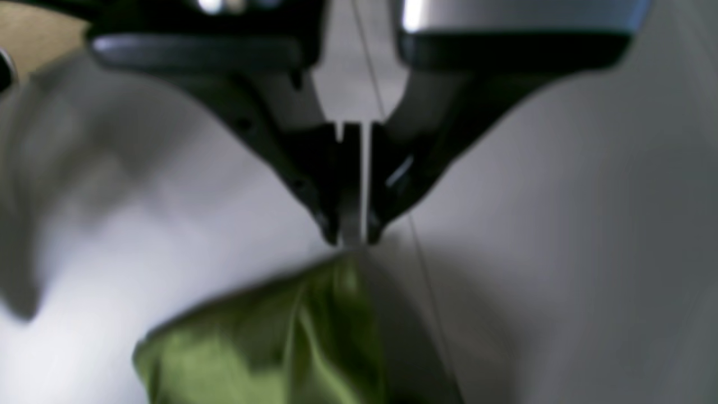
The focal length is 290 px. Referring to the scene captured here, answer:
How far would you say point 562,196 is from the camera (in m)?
0.219

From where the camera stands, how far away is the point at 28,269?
199 millimetres

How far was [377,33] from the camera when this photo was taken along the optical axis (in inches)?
7.46

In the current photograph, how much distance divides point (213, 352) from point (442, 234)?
19.2 centimetres

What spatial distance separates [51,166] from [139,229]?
6.2cm

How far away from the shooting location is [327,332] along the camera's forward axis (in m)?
0.210

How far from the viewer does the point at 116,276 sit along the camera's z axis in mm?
208

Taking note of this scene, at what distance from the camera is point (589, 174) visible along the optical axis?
0.217 m

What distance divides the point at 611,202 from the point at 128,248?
1.128 feet

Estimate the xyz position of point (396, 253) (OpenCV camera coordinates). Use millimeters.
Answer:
(29, 42, 221)

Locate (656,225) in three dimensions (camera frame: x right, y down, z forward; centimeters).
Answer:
(22.8, 1.9, 22.9)

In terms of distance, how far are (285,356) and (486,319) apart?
156 millimetres

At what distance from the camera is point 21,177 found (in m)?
0.183

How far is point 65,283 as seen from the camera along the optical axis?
0.206 meters

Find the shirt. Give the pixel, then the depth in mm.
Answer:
[268,343], 215 mm
